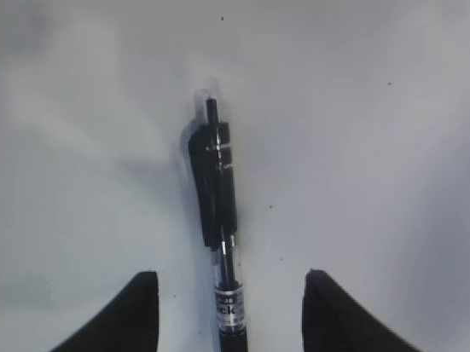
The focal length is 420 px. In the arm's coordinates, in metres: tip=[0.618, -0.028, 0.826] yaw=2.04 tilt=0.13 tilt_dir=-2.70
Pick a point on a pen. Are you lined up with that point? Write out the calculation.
Pen: pixel (221, 256)
Going straight down, the gripper lands at: (230, 244)
Offset right in the image ~ -0.004 m
Offset up in the image ~ -0.006 m
Image right, in the arm's axes = (cos(yaw), sin(yaw)) = (cos(2.04), sin(2.04)) = (-0.452, 0.892)
Image up, in the arm's axes = (-sin(yaw), cos(yaw)) = (-0.892, -0.452)
Move = offset right * image right + offset up * image up = -0.004 * (-0.452, 0.892) + (-0.006) * (-0.892, -0.452) = (0.007, -0.001) m
New position = tip + move = (0.618, -0.028) + (0.007, -0.001) = (0.625, -0.029) m
Distance to move = sqrt(0.007**2 + (-0.001)**2) = 0.007 m
Lined up (within 0.02 m)? 0.007 < 0.02, so yes
